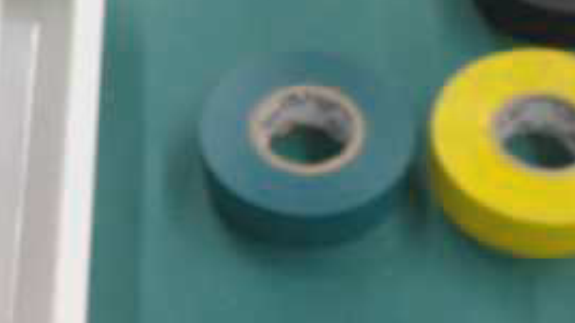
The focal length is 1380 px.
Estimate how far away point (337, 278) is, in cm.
45.3
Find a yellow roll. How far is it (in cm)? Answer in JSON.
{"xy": [526, 209], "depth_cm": 44.4}
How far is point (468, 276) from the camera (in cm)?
45.4
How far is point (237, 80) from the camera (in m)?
0.47
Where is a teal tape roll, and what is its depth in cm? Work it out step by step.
Position in the image: (283, 194)
Edges: (203, 147), (414, 147)
Size in pixels = 414 - 203 = 211 px
Physical size ≈ 7.0 cm
Distance = focal length × physical size / size in pixels = 1380 × 7.0 / 211 = 45.8 cm
